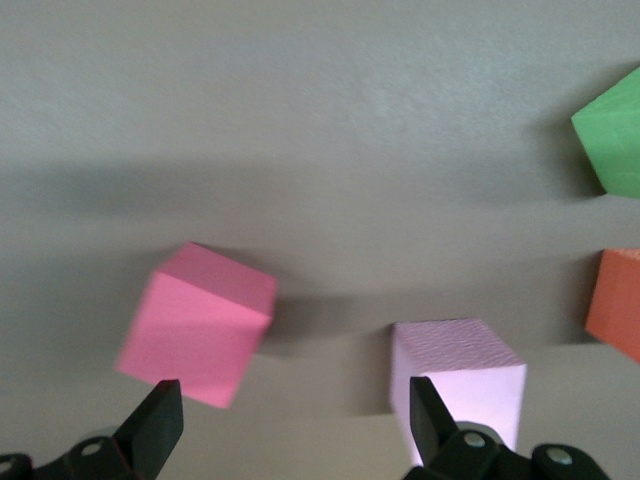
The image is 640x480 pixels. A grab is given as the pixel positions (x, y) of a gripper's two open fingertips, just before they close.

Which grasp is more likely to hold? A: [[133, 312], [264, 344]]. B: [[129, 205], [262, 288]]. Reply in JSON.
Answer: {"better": "A", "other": "finger_hits_object"}

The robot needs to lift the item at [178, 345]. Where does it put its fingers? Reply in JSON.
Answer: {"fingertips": [[136, 291], [269, 343]]}

